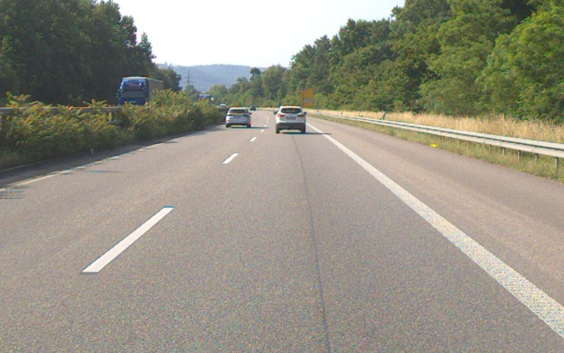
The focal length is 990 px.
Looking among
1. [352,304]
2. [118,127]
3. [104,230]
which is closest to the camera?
[352,304]

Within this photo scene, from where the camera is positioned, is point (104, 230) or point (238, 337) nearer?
point (238, 337)

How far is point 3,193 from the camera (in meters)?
17.4

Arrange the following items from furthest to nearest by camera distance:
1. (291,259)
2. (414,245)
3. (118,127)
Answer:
(118,127)
(414,245)
(291,259)

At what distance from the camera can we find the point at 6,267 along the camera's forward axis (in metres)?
9.66

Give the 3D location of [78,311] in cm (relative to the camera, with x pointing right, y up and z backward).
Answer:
(-154, -96, -762)

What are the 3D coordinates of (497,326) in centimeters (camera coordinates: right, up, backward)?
(156, -103, -720)

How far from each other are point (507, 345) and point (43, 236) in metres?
6.91

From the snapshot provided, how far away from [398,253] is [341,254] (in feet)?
2.50

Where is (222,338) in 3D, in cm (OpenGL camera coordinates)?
(-40, -103, -677)

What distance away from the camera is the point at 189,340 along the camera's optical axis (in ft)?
21.9

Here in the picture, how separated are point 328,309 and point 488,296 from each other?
146 cm

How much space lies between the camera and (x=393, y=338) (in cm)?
682

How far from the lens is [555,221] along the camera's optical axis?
45.9ft

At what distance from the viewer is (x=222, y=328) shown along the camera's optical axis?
712 centimetres

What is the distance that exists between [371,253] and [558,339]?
13.0ft

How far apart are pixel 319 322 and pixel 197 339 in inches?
40.8

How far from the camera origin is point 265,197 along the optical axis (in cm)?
1713

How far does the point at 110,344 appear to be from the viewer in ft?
22.0

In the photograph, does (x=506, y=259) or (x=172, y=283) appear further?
(x=506, y=259)

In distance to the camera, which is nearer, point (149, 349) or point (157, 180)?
point (149, 349)

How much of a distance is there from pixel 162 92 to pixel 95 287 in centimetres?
4823

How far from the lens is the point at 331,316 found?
24.5 ft
